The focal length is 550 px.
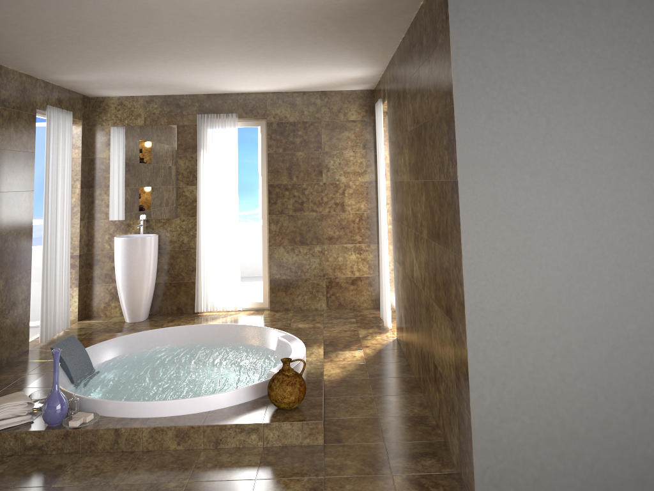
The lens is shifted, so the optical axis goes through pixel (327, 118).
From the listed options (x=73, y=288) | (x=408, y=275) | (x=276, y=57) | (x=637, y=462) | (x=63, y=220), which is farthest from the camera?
(x=73, y=288)

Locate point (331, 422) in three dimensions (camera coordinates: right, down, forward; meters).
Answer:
(0.03, 1.83, 3.32)

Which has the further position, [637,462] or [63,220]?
[63,220]

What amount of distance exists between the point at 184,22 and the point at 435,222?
2029 mm

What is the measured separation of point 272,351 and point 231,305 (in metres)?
1.80

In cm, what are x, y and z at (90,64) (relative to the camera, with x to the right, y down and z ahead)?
(-204, -47, 476)

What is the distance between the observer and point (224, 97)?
6.49 meters

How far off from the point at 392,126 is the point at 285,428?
2627 millimetres

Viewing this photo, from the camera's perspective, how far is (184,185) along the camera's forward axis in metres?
6.37

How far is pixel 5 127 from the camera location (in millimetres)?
4725

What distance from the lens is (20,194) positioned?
194 inches

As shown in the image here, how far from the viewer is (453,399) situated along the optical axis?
2.82 meters

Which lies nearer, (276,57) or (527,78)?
(527,78)

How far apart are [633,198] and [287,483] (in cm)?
213

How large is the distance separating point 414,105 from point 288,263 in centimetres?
326

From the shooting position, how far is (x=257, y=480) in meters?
2.69

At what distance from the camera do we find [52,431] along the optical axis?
3.04m

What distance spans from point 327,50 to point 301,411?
2601 mm

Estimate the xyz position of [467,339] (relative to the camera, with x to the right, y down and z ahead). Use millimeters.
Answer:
(641, 1004, 2513)

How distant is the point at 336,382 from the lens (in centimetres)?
397

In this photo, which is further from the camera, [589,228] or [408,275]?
[408,275]

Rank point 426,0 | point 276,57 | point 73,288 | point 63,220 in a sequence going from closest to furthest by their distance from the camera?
point 426,0 < point 276,57 < point 63,220 < point 73,288

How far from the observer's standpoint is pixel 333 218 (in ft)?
20.8
